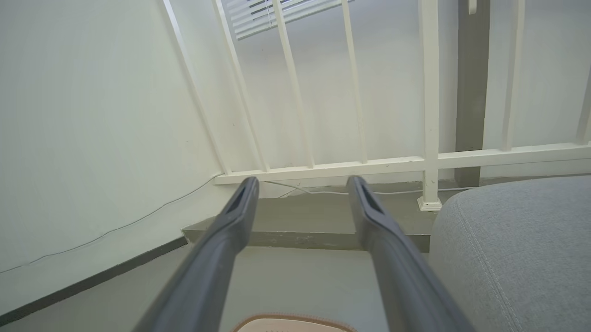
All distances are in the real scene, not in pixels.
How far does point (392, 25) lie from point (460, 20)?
207 millimetres

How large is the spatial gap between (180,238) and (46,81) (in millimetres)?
741

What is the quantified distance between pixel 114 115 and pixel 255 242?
2.292 feet

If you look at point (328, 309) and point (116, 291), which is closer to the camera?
point (328, 309)

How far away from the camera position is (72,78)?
0.705 m

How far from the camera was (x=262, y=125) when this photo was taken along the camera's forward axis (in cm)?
109.8

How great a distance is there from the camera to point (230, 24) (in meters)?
0.875

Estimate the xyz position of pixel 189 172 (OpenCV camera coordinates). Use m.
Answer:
(-0.453, 0.029, 0.955)

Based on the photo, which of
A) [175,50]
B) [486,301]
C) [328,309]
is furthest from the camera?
[175,50]

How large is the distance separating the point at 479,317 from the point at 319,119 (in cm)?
85.1

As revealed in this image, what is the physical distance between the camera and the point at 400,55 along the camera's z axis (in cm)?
81.5

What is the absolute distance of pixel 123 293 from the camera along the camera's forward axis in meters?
0.814

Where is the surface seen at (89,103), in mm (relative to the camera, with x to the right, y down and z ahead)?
(-706, -214, 745)

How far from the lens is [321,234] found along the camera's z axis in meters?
0.782

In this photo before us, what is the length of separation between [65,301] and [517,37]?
1.719m

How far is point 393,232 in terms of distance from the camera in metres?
0.075

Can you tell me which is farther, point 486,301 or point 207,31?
point 207,31

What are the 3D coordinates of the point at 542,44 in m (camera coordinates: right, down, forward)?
(0.707, -0.348, 0.603)

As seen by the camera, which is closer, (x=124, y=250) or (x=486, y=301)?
(x=486, y=301)

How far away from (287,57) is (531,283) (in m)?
0.725

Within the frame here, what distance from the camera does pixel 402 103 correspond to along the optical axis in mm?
881

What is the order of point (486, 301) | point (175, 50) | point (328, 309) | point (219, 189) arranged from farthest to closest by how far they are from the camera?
point (219, 189)
point (175, 50)
point (328, 309)
point (486, 301)

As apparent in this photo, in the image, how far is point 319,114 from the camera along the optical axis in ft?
3.266
